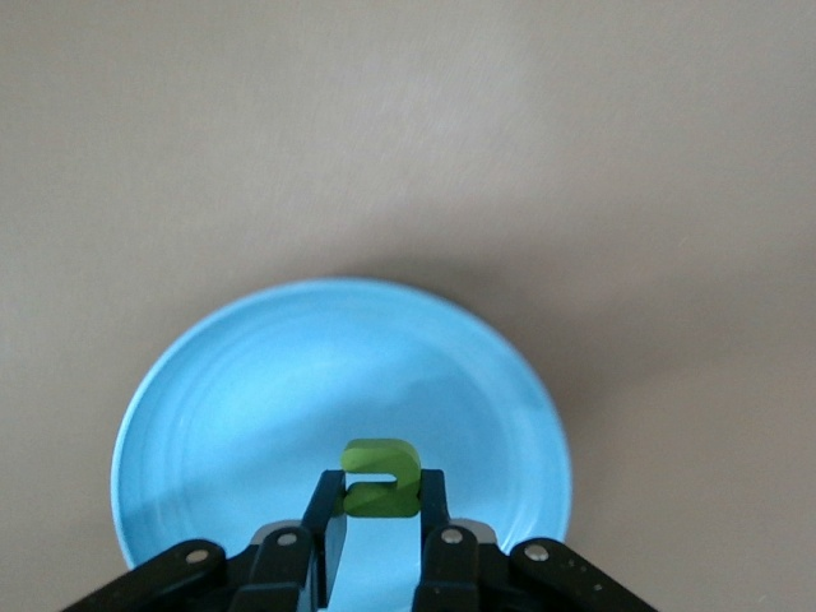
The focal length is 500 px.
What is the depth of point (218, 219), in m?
0.211
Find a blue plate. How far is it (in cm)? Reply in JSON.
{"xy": [250, 407], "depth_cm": 22.1}
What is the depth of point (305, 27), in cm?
19.8
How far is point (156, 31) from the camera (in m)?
0.196
